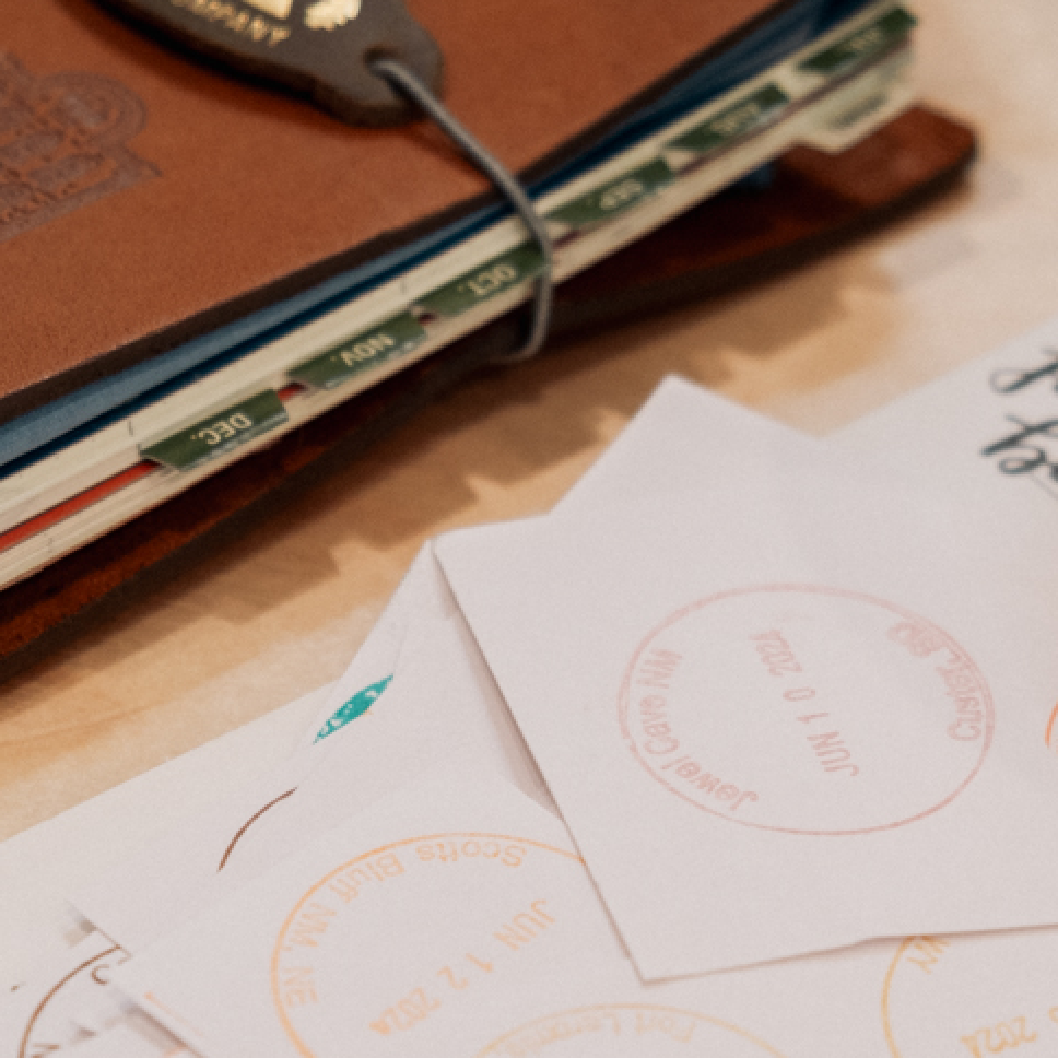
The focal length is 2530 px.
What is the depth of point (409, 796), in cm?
25.0
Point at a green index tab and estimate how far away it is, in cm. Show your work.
Location: (217, 431)
Edges: (147, 457), (283, 403)
Size in the image = √((283 − 147)² + (457 − 403)²) = 146 px
Real size ≈ 1.6 cm
Distance from the camera = focal length × real size ÷ size in the image = 2530 × 1.6 ÷ 146 = 27.7 cm
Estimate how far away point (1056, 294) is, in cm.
32.3
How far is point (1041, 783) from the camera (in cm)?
25.7
